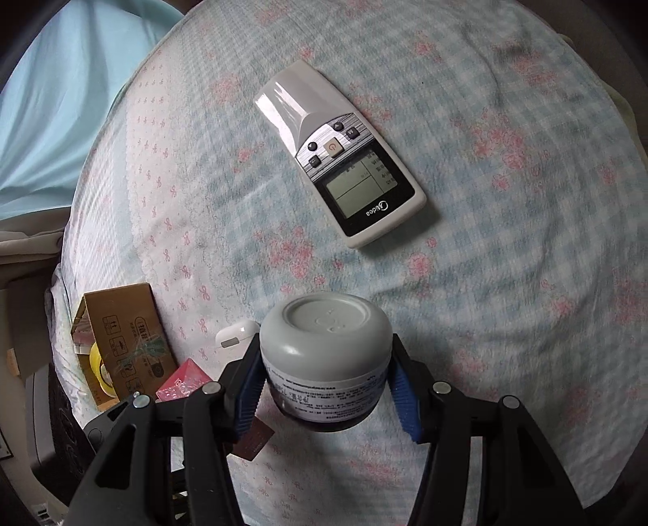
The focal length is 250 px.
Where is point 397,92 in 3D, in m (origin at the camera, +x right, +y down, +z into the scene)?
(0.051, -0.131, 0.136)

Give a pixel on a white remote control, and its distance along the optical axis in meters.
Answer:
[340,170], 0.147 meters

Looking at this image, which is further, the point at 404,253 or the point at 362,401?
the point at 404,253

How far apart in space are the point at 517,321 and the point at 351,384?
12.3 cm

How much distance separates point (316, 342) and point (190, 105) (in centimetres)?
31.1

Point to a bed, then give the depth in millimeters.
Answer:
(506,259), 125 millimeters

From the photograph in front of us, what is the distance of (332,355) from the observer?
0.266 ft

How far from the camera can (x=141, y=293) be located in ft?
0.883

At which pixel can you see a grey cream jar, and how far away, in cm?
(326, 348), 8.2 cm

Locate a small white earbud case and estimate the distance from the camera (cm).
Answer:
[237,334], 20.4 cm

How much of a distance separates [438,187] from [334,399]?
13.4cm

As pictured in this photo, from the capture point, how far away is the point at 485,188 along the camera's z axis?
0.410 feet

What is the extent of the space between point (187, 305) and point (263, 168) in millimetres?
175

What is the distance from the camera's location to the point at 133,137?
0.923 ft

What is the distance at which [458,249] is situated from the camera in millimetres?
138

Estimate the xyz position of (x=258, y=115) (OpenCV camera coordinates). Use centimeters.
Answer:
(-5.8, -14.3, 18.1)

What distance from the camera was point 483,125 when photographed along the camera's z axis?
0.381 ft

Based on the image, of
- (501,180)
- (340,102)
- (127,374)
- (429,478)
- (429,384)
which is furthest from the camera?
(127,374)

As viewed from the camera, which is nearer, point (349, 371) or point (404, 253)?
point (349, 371)

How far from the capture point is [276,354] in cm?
8.7

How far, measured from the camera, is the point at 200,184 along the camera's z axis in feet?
0.710
